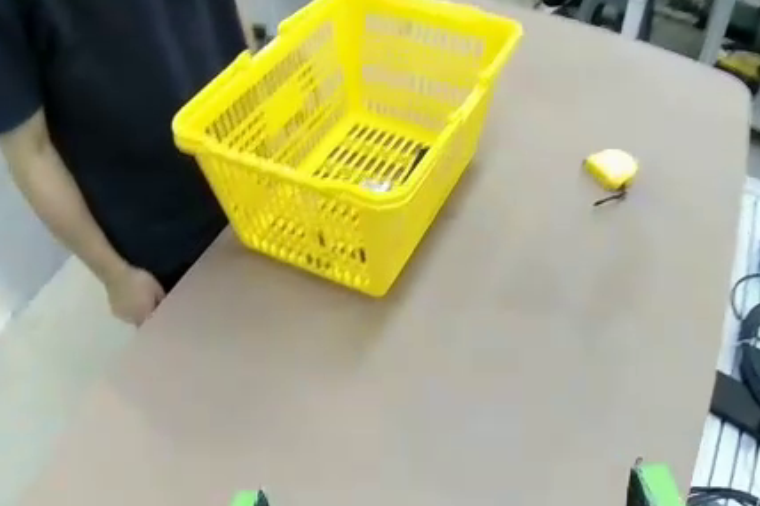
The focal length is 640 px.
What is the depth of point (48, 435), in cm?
153.4
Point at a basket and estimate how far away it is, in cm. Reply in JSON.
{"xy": [331, 141], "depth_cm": 84.8}
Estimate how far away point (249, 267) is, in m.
0.730
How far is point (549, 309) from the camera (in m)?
0.700
